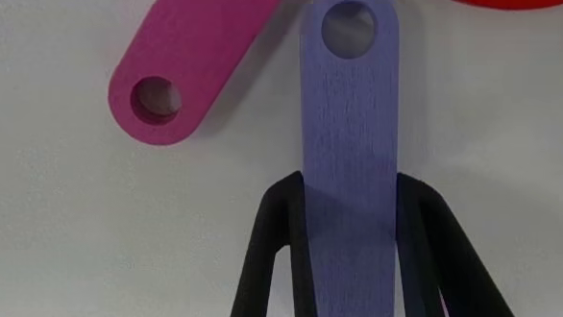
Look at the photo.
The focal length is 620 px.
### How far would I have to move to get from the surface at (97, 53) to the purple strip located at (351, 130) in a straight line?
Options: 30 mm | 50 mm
50 mm

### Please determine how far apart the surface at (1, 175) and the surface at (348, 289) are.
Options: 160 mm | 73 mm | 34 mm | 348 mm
73 mm

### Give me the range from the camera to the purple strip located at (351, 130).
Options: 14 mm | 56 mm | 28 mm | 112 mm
112 mm

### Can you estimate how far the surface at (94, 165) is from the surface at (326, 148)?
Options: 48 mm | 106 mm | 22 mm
48 mm

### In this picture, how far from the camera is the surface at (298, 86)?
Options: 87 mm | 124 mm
124 mm

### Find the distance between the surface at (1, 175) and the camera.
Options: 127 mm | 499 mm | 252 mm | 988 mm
127 mm

